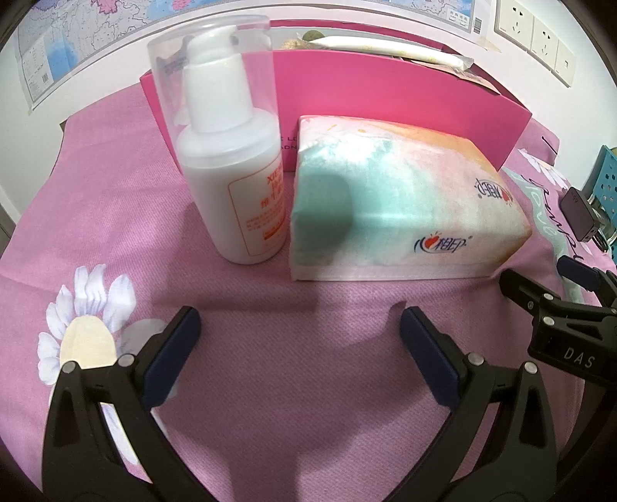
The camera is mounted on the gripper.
Prompt: Report the depth value at the pink box @ column 385, row 89. (Unit: m) Reply in plain English.
Response: The pink box @ column 385, row 89 appears at a camera distance of 0.108 meters.

Prompt: From where this photo was taken, how far away is the pink cloth @ column 115, row 185? (Unit: m) Reply in plain English.
Response: The z-distance from the camera to the pink cloth @ column 115, row 185 is 0.174 meters.

Prompt: is the camera less than 0.05 meters away from the white pump bottle @ column 235, row 170
Response: no

Prompt: Please report the distance between the lens and pixel column 486, row 224. (Unit: m) Reply in plain English.
Response: The distance from the camera to pixel column 486, row 224 comes out to 0.078 meters.

Prompt: Is pixel column 489, row 160 nearer to the point the photo was taken from than pixel column 315, row 373?
Response: no

Prompt: For pixel column 132, row 158 and pixel column 152, row 78, which is farther from the camera? Reply in plain English.
Response: From the camera's viewpoint, the farther of pixel column 132, row 158 and pixel column 152, row 78 is pixel column 132, row 158.

Prompt: How far does the tissue pack @ column 393, row 201 lie from the point of view of this shot? (Unit: m) Reply in plain English.
Response: In camera coordinates, the tissue pack @ column 393, row 201 has a depth of 0.080 meters.

Prompt: Would pixel column 319, row 227 be farther from the viewpoint than pixel column 170, row 263?
Response: no

